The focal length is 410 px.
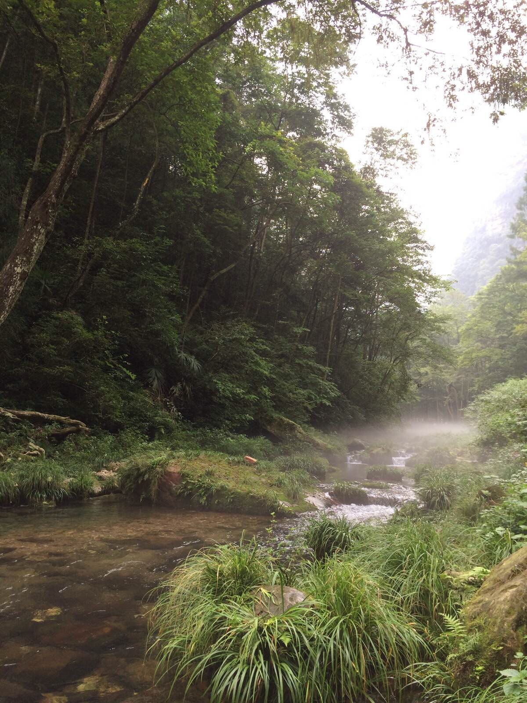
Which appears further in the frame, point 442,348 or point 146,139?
point 442,348

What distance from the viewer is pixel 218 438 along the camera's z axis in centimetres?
1334

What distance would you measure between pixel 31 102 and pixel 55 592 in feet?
44.6

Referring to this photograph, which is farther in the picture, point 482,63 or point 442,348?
point 442,348

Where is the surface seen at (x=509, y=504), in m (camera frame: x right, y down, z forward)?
(2.54, 1.58, 4.22)

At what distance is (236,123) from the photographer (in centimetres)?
1645

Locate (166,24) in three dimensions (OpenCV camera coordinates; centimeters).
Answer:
(-320, -1075, 1341)

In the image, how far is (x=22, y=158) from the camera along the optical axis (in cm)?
1173

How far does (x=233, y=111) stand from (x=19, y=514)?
1683 centimetres

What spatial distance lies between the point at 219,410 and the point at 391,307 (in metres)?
15.8

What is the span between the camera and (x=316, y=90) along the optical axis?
20.2 metres

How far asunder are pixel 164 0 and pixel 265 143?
24.0ft

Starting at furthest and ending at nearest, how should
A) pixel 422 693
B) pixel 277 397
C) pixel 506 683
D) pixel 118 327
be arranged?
pixel 277 397 > pixel 118 327 > pixel 422 693 > pixel 506 683

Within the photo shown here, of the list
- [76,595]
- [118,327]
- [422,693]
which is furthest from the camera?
[118,327]

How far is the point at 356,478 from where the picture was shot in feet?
48.3

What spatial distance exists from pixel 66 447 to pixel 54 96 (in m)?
11.0

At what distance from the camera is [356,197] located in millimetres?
22047

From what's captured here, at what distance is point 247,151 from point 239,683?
664 inches

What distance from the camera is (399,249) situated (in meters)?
22.7

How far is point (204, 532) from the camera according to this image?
6516 mm

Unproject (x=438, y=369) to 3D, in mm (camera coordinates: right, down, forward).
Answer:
(14367, 1464, 33562)

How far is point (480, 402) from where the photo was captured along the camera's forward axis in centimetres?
2016
